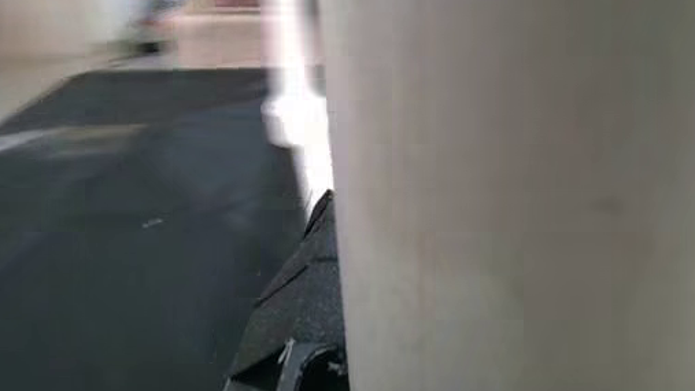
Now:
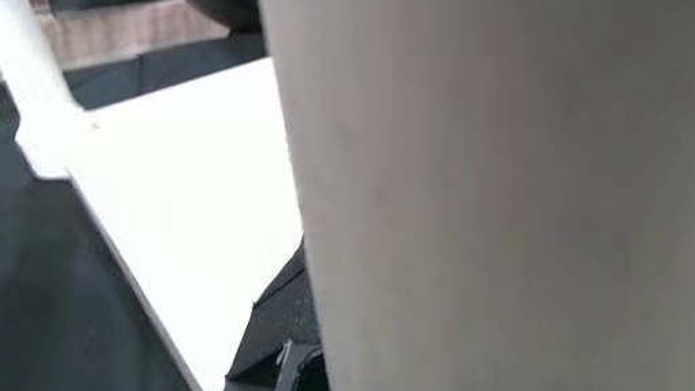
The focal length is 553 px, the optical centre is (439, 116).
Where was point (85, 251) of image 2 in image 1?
[293, 215]
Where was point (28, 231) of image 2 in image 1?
[252, 187]
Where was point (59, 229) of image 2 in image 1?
[275, 192]
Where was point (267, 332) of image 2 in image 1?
on the gripper
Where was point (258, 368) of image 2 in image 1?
on the gripper
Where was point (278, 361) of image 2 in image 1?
on the gripper
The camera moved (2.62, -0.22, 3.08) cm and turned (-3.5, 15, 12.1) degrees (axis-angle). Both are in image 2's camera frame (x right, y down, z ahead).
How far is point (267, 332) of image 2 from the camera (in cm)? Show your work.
Same point in image 1: it moves with the camera, so can't triangulate
Depth: about 6.8 cm
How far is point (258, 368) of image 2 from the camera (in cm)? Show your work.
Same point in image 1: it moves with the camera, so can't triangulate
Depth: about 6.5 cm
